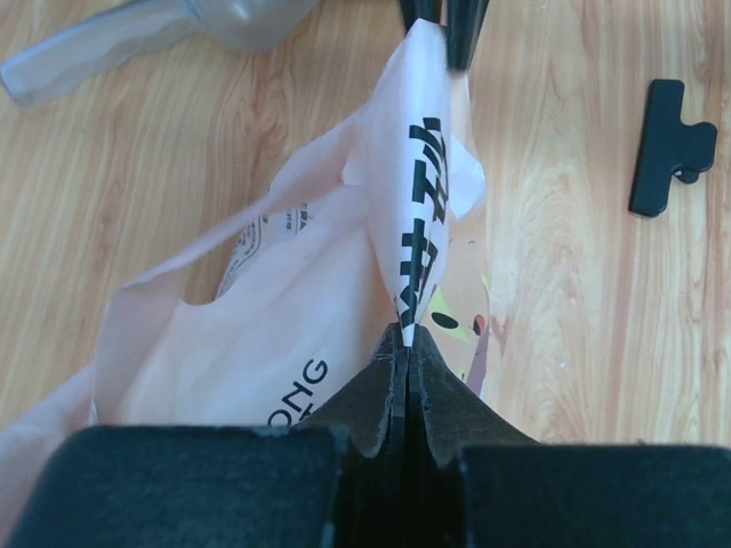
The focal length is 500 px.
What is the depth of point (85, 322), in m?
0.27
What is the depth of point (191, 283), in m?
0.28
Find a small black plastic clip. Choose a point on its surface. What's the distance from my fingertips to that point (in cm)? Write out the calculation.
Where the fingertips would meet: at (407, 336), depth ≈ 14.9 cm
Small black plastic clip: at (676, 145), depth ≈ 32.8 cm
Ahead = object depth - fingertip depth = 32.8 - 14.9 = 17.9 cm
Right of the fingertips ≈ 17.9 cm
Down from the fingertips ≈ -10.7 cm
Total distance = √(ahead² + right² + down²) = √(17.9² + 17.9² + (-10.7)²) = 27.5 cm
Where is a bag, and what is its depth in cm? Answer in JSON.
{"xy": [361, 248], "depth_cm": 14.5}
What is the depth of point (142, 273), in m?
0.28
